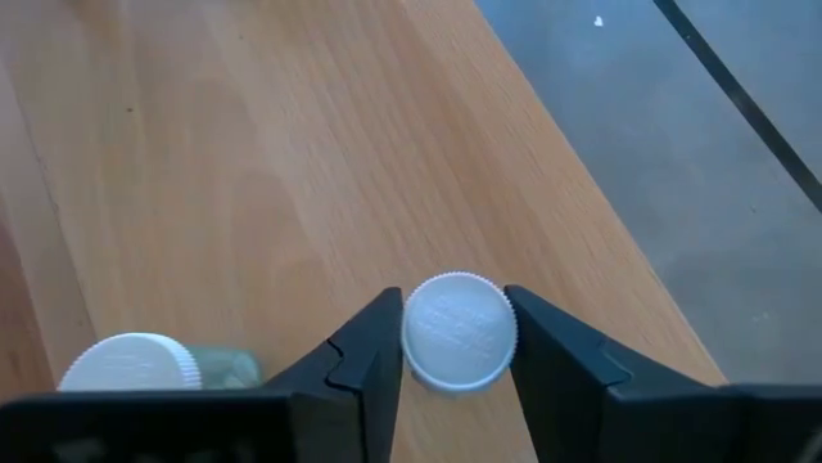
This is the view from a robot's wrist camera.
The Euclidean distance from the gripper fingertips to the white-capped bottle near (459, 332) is 2 cm.
